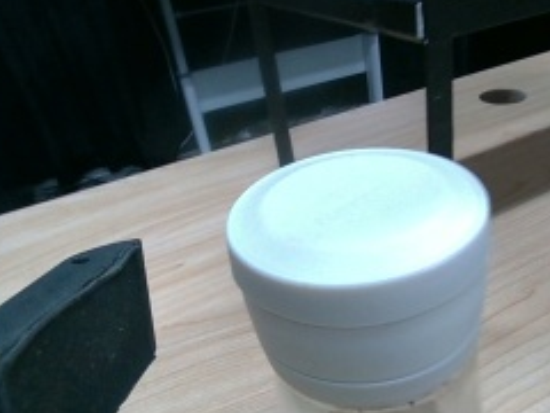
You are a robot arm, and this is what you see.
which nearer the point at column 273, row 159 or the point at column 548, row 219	The point at column 548, row 219
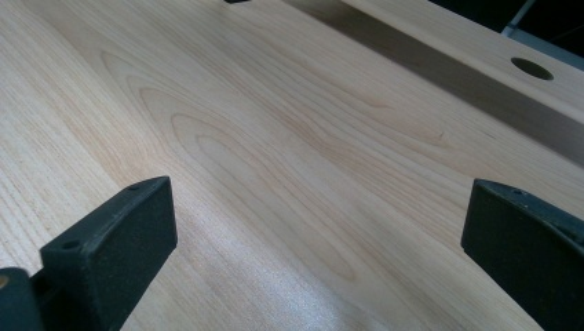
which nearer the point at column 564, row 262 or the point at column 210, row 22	The point at column 564, row 262
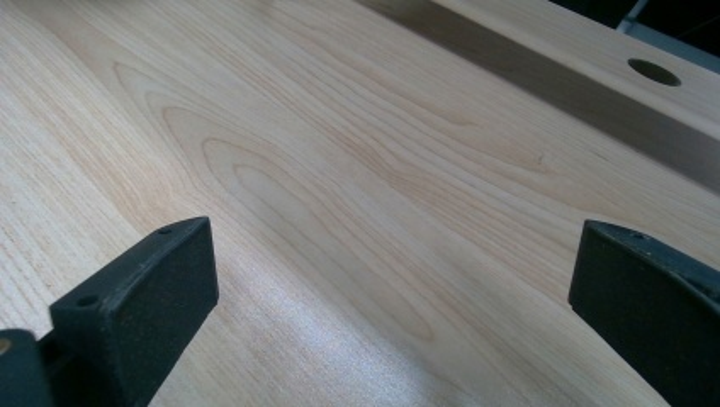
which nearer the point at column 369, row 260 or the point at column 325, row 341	The point at column 325, row 341
